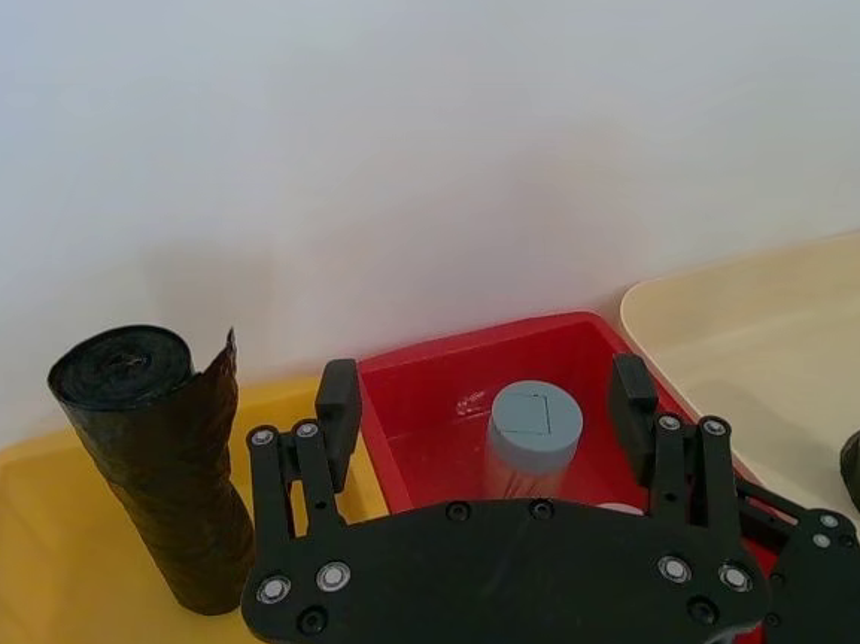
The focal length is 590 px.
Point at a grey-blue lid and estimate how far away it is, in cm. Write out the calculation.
Position in the image: (537, 418)
Opposite edges: (491, 414), (577, 440)
Size in pixels = sqrt((577 - 491)^2 + (440 - 414)^2) = 90 px
Real size: about 4.7 cm
Depth = focal length * real size / size in pixels = 590 * 4.7 / 90 = 30.8 cm
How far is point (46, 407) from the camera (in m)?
0.311
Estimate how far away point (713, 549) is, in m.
0.101
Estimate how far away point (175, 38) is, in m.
0.235
